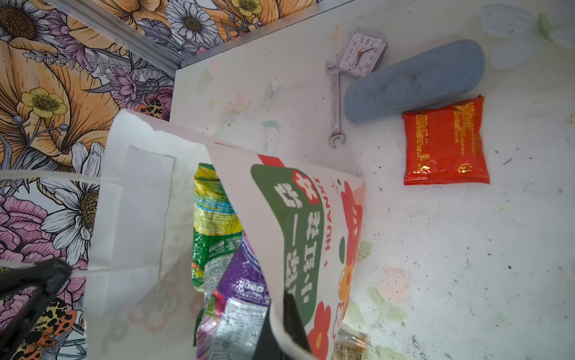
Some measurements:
Say which is more distant from the camera: pixel (341, 307) or pixel (315, 275).
Answer: pixel (341, 307)
Which is the more faraway one, pixel (65, 126) or pixel (444, 108)?
Answer: pixel (65, 126)
How far is it from pixel (200, 92) over to pixel (315, 275)?
Answer: 22.9in
How far does pixel (65, 126) sit from pixel (305, 283)?
Answer: 26.4in
How far from the camera would you say pixel (305, 283) is?
Answer: 4.6in
